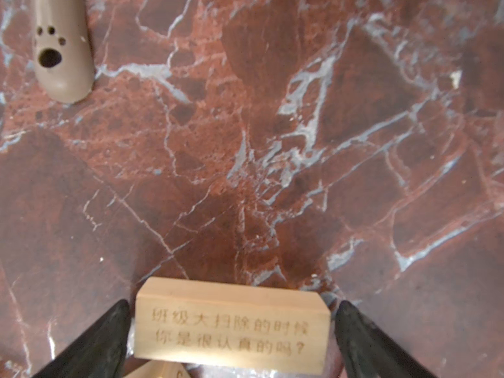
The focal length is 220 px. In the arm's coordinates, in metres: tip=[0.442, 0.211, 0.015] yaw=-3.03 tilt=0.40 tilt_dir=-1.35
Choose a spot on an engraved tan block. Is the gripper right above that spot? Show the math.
Engraved tan block: at (207, 323)
Going straight down, the gripper lands at: (228, 310)
Error right in the picture ≈ -0.007 m
Error up in the picture ≈ 0.003 m
Picture right, in the arm's axes = (cos(yaw), sin(yaw)) = (cos(-3.03), sin(-3.03)) = (-0.994, -0.111)
Picture up, in the arm's axes = (-sin(yaw), cos(yaw)) = (0.111, -0.994)
Move = error right * picture right + error up * picture up = -0.007 * (-0.994, -0.111) + 0.003 * (0.111, -0.994) = (0.007, -0.002) m
Goal = tip + move = (0.442, 0.211) + (0.007, -0.002) = (0.449, 0.209) m
Length of the move = sqrt(0.007^2 + (-0.002)^2) = 0.007 m
Lined up (within 0.02 m)? 0.007 < 0.02, so yes
